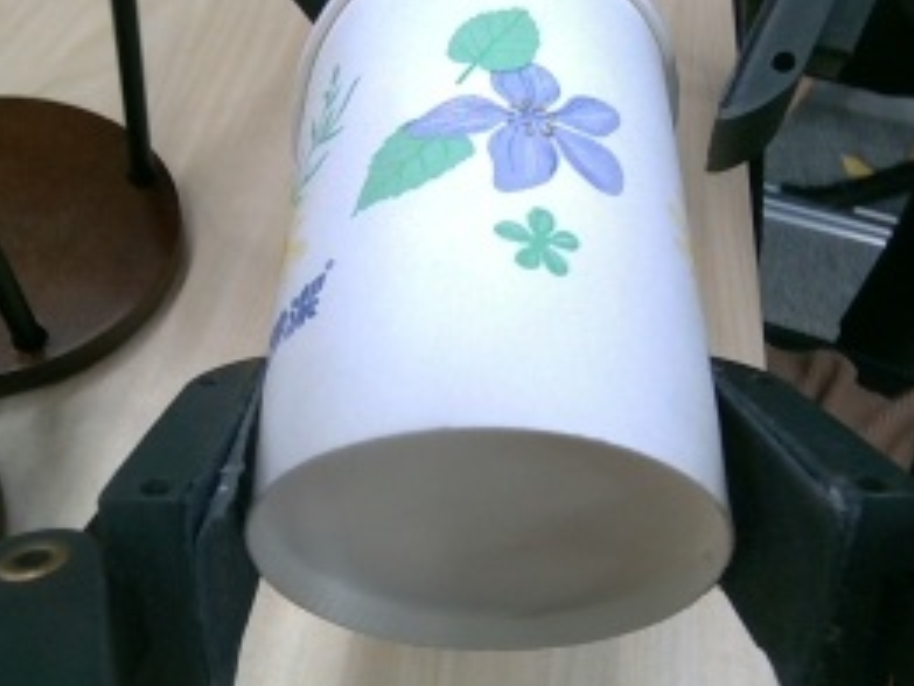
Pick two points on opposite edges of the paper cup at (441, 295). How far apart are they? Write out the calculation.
True size ≈ 4.3 cm
Edges: (281, 295), (695, 295)
Apparent size = 695 - 281 = 414 px
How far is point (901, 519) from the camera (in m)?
0.060
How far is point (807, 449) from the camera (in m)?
0.067
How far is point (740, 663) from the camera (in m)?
0.185
